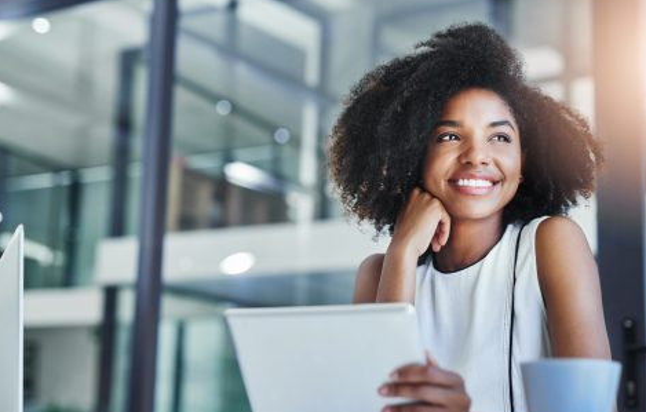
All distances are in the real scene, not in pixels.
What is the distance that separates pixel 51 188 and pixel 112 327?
683 millimetres

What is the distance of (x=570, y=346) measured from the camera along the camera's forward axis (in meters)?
1.55

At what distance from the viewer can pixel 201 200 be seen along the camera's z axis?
4301mm

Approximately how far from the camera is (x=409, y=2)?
403 centimetres

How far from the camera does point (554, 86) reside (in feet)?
10.8

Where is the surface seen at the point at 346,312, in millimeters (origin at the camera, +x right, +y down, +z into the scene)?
(25, 115, 1101)

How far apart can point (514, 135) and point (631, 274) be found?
3.44 feet

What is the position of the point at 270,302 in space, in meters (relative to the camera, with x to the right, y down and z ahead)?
(-0.22, 0.41, 4.26)

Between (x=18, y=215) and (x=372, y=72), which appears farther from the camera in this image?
(x=18, y=215)

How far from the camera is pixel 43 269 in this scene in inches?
174

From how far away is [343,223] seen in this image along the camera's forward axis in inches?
159

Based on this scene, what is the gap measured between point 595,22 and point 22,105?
2.71 meters

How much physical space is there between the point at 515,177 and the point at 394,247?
0.27 meters

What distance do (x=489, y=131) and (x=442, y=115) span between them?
0.09m

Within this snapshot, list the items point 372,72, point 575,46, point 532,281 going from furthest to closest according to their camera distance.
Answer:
point 575,46, point 372,72, point 532,281

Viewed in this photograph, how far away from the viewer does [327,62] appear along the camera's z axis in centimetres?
427

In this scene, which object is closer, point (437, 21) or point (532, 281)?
point (532, 281)

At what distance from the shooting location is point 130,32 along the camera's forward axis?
14.4ft

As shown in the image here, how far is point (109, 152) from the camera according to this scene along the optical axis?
444cm

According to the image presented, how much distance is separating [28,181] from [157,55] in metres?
1.04

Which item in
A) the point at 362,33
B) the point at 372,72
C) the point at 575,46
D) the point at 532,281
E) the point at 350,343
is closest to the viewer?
the point at 350,343

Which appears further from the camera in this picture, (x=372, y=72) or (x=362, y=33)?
(x=362, y=33)

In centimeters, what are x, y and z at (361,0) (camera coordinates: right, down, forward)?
(16, -84, 417)
